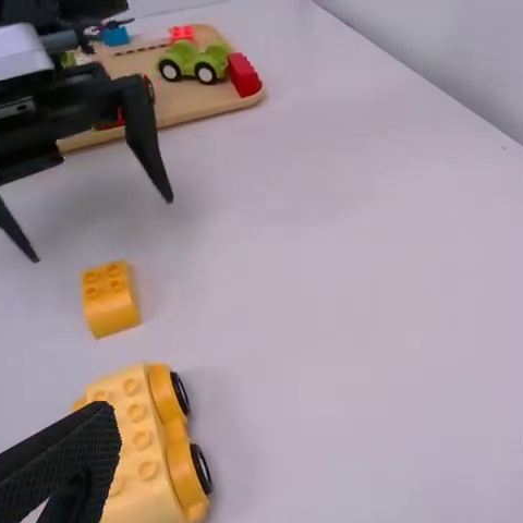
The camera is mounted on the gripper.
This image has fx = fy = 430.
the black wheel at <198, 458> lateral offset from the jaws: left by 6 centimetres
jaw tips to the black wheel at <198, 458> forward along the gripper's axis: 9 centimetres
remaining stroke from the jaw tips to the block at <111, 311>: 18 centimetres
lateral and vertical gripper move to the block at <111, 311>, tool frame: left by 14 centimetres; down by 8 centimetres
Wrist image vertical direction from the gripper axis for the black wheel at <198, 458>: down
